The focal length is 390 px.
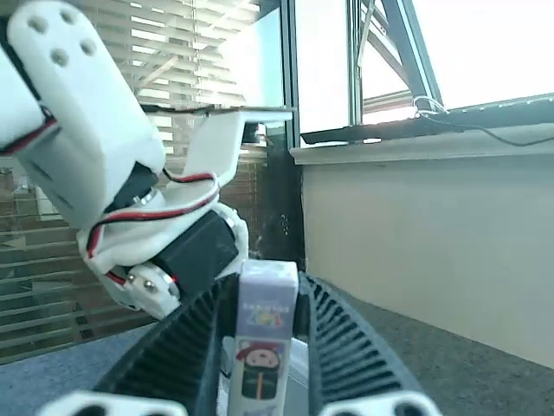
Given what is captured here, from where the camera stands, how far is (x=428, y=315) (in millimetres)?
553

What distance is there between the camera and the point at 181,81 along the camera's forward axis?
0.600 metres

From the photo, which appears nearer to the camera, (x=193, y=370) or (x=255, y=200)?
(x=193, y=370)

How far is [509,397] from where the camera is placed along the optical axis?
38.7cm

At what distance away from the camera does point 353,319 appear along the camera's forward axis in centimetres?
10.5

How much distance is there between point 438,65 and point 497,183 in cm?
23.2

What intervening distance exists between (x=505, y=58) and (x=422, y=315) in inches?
14.30

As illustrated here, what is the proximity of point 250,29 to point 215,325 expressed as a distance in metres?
0.633

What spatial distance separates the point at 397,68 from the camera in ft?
2.136

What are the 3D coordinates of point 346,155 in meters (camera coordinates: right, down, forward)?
(0.088, -0.078, 0.576)

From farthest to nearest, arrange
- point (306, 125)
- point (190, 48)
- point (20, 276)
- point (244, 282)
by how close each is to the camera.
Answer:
point (306, 125) → point (190, 48) → point (20, 276) → point (244, 282)

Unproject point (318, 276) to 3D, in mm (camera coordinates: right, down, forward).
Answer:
(60, 129, 744)

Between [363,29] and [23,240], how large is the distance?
0.601m

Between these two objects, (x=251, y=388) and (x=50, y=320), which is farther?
(x=50, y=320)

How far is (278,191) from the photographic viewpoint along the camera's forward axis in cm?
73.2

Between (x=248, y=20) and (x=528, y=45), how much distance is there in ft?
1.340

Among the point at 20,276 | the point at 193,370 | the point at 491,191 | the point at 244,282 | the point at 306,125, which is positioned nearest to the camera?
the point at 193,370

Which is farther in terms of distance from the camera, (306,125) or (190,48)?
(306,125)

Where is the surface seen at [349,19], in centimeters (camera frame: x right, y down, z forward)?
(10.2, -31.0, 64.4)

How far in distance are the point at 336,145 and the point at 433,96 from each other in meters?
0.169

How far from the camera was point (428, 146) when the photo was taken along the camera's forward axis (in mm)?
459

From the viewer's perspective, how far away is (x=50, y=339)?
1.801 ft

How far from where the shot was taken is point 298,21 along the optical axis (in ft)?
2.212
